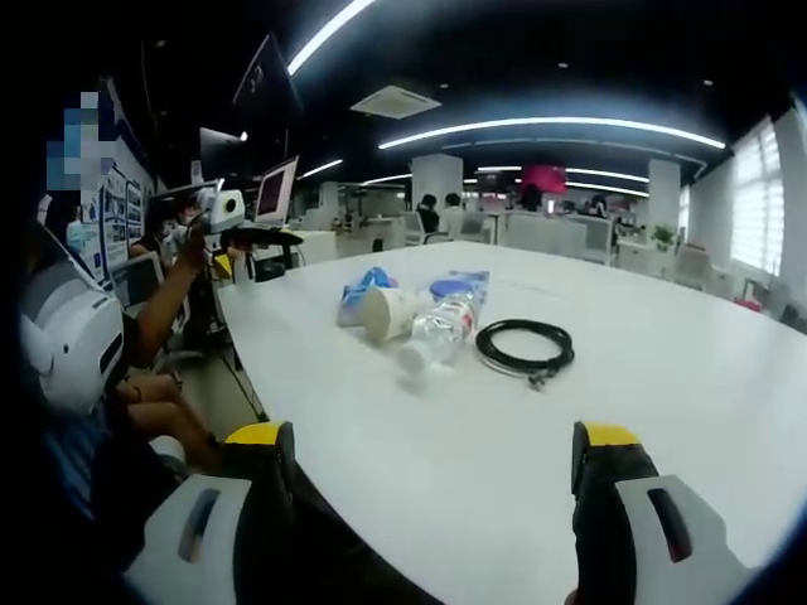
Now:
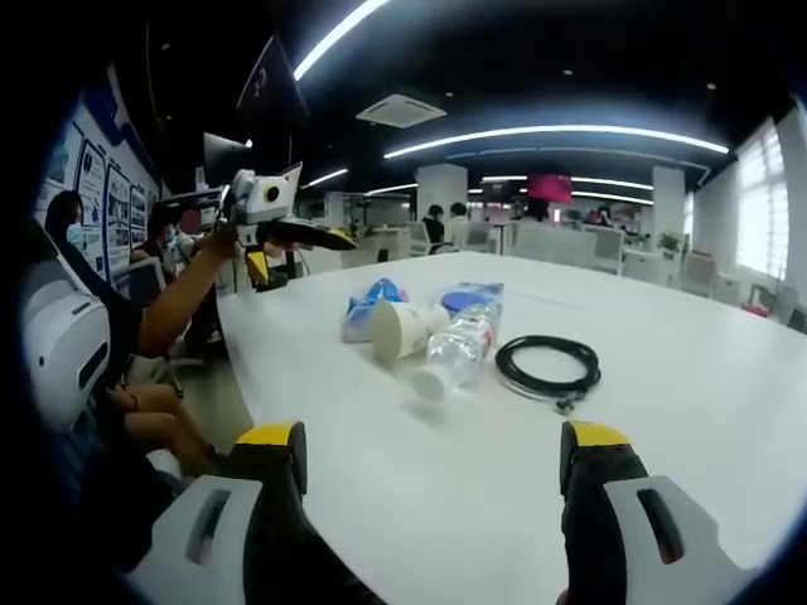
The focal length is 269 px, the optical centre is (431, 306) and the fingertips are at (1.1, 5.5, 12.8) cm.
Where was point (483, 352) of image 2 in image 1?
[463, 333]
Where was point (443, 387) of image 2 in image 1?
[425, 364]
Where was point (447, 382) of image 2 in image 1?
[429, 360]
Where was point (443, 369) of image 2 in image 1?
[425, 348]
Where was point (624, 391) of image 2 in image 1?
[601, 372]
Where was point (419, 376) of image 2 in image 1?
[404, 352]
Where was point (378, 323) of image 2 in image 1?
[369, 308]
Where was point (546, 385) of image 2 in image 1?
[521, 362]
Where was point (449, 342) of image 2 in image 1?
[432, 323]
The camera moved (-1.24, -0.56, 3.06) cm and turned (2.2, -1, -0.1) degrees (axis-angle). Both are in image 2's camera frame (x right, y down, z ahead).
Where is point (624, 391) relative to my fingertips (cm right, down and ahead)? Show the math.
Match in image 1: (601, 372)
Lens distortion: too large to triangulate
Depth by eye: about 23.3 cm
Right of the camera: about 21.7 cm
Down from the camera: about 9.5 cm
From the fingertips = (right, down, depth) - fingertips = (21.7, 9.5, 23.3) - (1.1, 5.5, 12.8) = (20.6, 4.0, 10.5) cm
Between the fingers? no
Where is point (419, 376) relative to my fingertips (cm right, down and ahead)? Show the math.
Match in image 1: (404, 352)
Lens distortion: too large to triangulate
Depth by eye: about 22.5 cm
Right of the camera = (x - centre x) * depth / focal length = (419 - 431) * 22.5 / 269 = -1.0 cm
Down from the camera = (y - centre y) * depth / focal length = (376 - 306) * 22.5 / 269 = 5.9 cm
From the fingertips = (right, down, depth) - fingertips = (-1.0, 5.9, 22.5) - (1.1, 5.5, 12.8) = (-2.1, 0.4, 9.7) cm
Between the fingers? no
